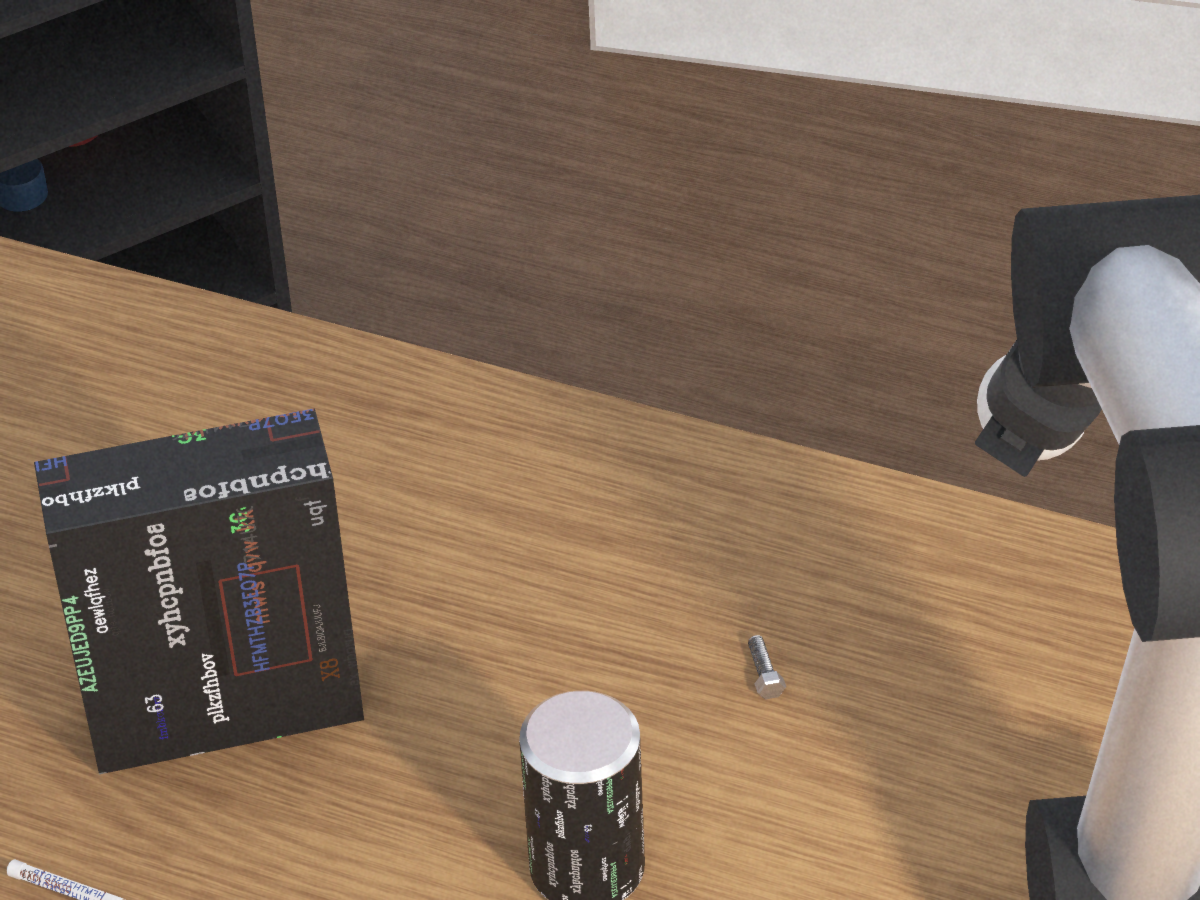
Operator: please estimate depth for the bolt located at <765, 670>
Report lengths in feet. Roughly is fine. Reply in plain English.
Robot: The range from the camera to the bolt located at <765, 670> is 6 ft.
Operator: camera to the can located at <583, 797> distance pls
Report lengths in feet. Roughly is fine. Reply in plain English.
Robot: The image puts the can located at <583, 797> at a depth of 6 ft.
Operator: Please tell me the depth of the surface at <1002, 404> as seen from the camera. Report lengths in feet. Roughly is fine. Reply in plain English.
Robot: The surface at <1002, 404> appears at a camera distance of 6 ft.
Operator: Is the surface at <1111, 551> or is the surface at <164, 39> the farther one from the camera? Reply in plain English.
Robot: Comparing the surface at <1111, 551> with the surface at <164, 39>, the object at greater depth is the surface at <164, 39>.
